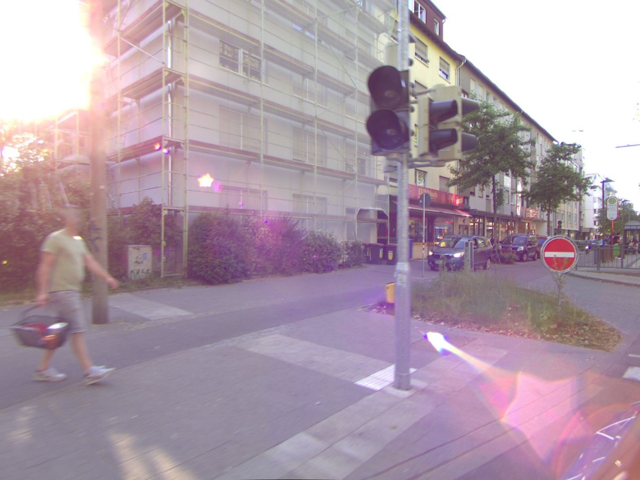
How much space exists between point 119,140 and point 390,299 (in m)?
10.7

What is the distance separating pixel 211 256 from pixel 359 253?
28.2 feet

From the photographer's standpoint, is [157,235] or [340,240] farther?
[340,240]

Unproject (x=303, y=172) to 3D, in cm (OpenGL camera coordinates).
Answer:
(-72, 283, -1727)

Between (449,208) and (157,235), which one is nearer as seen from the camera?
(157,235)

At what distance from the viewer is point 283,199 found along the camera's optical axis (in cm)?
1641

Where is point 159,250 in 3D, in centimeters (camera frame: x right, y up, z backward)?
(-493, -30, -1183)

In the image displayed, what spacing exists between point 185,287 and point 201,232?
1757mm

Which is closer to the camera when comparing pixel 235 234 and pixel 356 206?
pixel 235 234

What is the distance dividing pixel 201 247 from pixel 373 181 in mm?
11102

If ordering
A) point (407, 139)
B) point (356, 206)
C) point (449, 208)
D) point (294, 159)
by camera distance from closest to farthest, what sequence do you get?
1. point (407, 139)
2. point (294, 159)
3. point (356, 206)
4. point (449, 208)

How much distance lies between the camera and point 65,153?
1872cm

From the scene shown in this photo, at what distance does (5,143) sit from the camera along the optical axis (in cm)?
3010

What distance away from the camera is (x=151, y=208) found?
38.7ft

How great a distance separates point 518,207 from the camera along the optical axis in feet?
146

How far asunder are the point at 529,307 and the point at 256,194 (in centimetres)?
1046

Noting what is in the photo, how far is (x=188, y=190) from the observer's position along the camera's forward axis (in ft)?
40.1

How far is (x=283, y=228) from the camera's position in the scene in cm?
1429

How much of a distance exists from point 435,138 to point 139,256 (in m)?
9.78

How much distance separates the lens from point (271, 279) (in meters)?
13.2

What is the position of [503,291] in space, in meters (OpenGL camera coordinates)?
(3.86, -1.05, -8.71)

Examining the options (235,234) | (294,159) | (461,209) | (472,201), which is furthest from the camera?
(472,201)

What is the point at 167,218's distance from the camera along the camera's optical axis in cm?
1299
